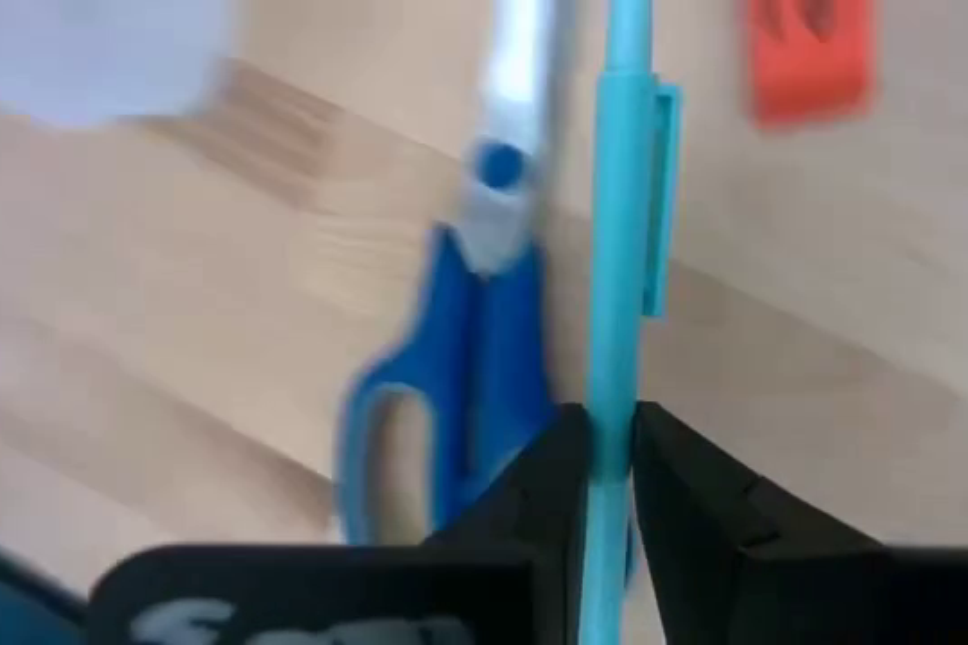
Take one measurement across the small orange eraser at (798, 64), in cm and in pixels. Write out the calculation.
Actual size: about 2.3 cm
Endpoints: (746, 64), (877, 64)
Apparent size = 877 - 746 = 131 px
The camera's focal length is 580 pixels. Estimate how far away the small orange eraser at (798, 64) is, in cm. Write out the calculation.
Depth = focal length * actual size / apparent size = 580 * 2.3 / 131 = 10.2 cm
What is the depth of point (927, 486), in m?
0.13
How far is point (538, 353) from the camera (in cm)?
13.2
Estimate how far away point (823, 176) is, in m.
0.12
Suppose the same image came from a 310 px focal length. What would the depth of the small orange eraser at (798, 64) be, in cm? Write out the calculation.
Depth = focal length * actual size / apparent size = 310 * 2.3 / 131 = 5.4 cm
